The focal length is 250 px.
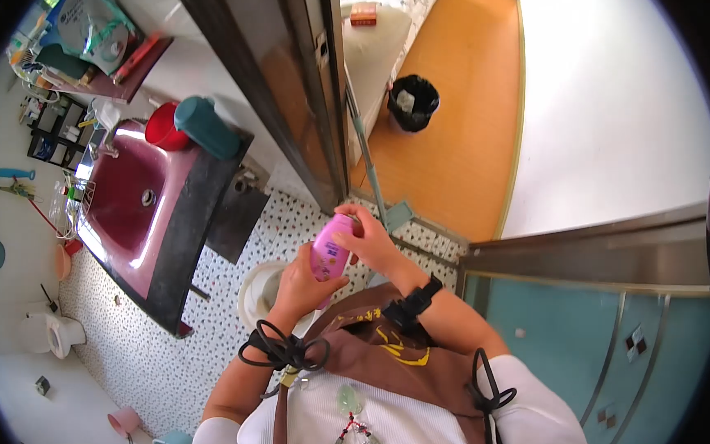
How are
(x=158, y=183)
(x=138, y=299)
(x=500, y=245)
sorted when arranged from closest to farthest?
(x=138, y=299) → (x=158, y=183) → (x=500, y=245)

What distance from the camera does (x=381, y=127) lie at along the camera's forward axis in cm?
132.2

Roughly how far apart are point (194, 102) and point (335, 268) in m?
0.366

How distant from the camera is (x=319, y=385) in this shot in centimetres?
22.0

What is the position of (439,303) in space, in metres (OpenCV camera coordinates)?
(0.129, 0.121, 0.353)

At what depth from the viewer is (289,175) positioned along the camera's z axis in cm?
122.6

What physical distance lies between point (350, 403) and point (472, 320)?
8.80 inches

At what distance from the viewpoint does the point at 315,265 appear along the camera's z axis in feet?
1.330

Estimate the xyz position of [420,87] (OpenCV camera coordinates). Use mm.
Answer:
(319, -650, 1062)

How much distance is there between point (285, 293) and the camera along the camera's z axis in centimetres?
37.2

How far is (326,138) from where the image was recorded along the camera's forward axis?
1.902ft

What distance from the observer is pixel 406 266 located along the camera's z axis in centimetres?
38.0

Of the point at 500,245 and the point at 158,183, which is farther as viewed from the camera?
the point at 500,245

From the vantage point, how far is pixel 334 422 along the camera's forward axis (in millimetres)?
175

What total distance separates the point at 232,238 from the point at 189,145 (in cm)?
46.7

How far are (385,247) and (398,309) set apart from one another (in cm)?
10.6

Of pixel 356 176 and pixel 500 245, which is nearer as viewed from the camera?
pixel 500 245

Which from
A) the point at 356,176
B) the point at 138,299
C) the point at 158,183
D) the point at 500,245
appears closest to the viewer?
the point at 138,299

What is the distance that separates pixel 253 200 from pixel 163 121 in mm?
480

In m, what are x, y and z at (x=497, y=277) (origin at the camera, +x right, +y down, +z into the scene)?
(0.545, 0.204, 0.829)

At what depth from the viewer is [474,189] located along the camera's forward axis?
1259mm

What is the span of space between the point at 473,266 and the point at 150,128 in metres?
1.249

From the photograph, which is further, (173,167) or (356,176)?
(356,176)
